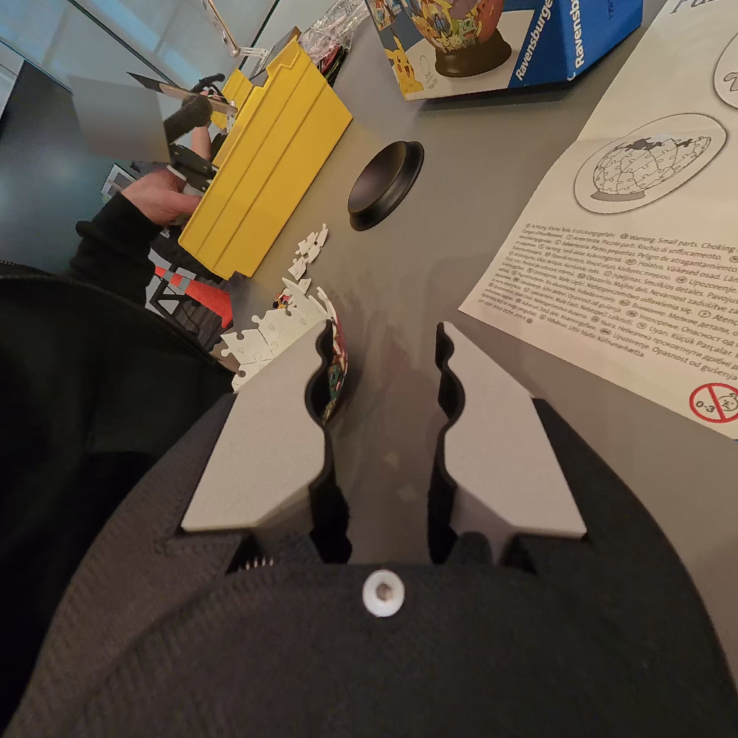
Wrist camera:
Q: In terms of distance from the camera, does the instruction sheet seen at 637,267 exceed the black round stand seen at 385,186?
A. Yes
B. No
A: B
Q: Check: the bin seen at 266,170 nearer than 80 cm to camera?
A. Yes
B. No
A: A
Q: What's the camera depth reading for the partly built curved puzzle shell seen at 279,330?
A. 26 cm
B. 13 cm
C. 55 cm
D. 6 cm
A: A
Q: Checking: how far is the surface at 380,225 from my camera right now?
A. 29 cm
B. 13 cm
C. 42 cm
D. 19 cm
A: A
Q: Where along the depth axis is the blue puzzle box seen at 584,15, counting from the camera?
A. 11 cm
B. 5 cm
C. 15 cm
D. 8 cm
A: C
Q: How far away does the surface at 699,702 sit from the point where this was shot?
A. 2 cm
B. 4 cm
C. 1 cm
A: B
